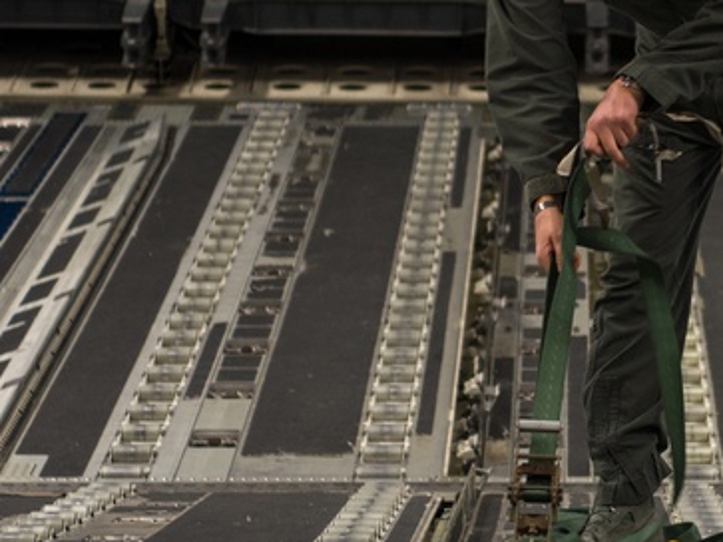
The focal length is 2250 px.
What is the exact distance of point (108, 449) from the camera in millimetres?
7385

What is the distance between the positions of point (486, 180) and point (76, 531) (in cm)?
500

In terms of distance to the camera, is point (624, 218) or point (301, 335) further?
point (301, 335)

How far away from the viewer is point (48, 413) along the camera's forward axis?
7.73 metres

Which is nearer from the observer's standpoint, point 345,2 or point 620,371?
point 620,371

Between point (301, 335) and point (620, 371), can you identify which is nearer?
point (620, 371)

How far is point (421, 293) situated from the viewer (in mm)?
8669

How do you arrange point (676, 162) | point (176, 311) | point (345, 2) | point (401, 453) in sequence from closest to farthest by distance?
1. point (676, 162)
2. point (401, 453)
3. point (176, 311)
4. point (345, 2)

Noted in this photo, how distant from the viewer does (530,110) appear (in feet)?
13.3

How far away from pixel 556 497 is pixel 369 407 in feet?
12.0

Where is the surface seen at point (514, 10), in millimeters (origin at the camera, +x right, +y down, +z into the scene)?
(279, -475, 4107)

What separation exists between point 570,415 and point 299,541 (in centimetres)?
270

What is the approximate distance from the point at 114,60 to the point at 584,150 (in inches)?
351

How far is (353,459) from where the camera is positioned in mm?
7232

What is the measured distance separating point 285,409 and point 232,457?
432 mm

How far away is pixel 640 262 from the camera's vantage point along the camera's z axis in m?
3.98

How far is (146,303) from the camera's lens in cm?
870

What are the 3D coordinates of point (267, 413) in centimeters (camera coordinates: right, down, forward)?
(-31, 48, 762)

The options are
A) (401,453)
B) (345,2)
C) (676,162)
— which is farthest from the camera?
(345,2)

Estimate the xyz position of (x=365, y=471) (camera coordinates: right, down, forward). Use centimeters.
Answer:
(1, 63, 714)

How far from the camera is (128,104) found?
1153cm

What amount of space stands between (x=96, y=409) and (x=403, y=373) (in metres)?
1.06

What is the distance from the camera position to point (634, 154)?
409 centimetres
